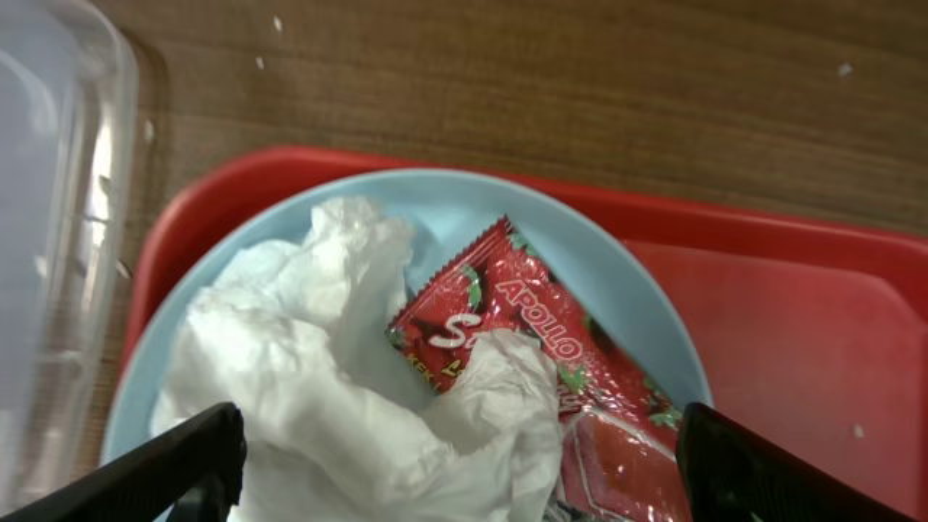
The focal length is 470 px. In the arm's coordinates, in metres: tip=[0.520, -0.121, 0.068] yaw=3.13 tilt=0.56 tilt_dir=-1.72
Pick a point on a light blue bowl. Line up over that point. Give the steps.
Light blue bowl: at (453, 202)
Going straight down, the gripper lands at: (451, 400)
Offset right in the image ≈ 0.001 m
Offset up in the image ≈ 0.060 m
Image right, in the arm's axes = (cos(yaw), sin(yaw)) = (cos(3.13), sin(3.13)) = (-1.000, 0.012)
Image up, in the arm's axes = (-sin(yaw), cos(yaw)) = (-0.012, -1.000)
Move = offset right × image right + offset up × image up = 0.001 × (-1.000, 0.012) + 0.060 × (-0.012, -1.000) = (-0.002, -0.060) m
New position = tip + move = (0.520, -0.121) + (-0.002, -0.060) = (0.518, -0.181) m
Distance to move = √((-0.002)² + (-0.060)²) = 0.060 m
Lined up already (within 0.02 m)? 0.060 ≥ 0.02, so no
